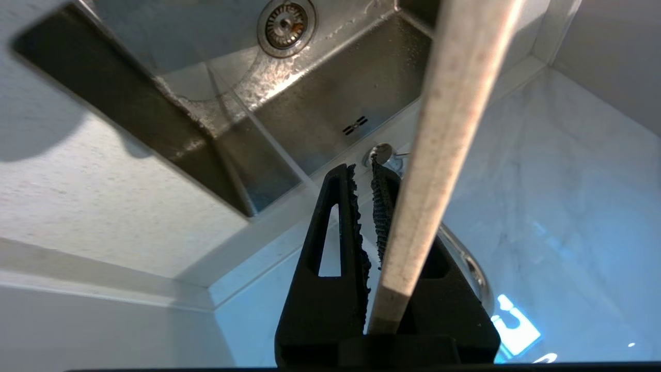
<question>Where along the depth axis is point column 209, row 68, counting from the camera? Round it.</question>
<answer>Approx. 56 cm.</answer>
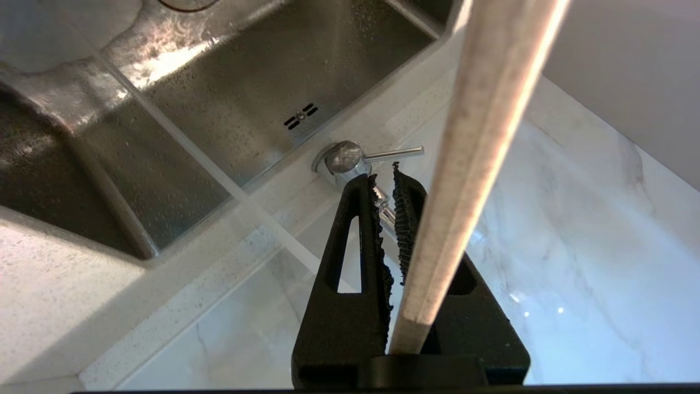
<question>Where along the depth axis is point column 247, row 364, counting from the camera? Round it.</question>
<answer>Approx. 44 cm.</answer>
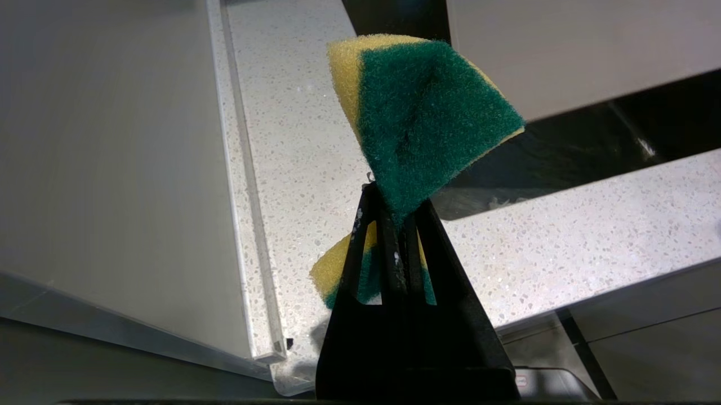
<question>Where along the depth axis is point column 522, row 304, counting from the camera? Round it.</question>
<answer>Approx. 32 cm.</answer>
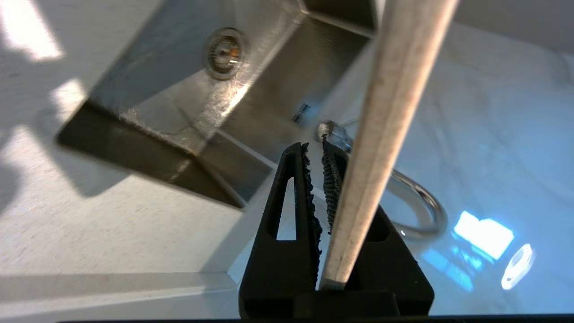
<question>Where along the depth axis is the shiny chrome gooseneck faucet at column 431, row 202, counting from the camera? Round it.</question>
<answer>Approx. 54 cm.</answer>
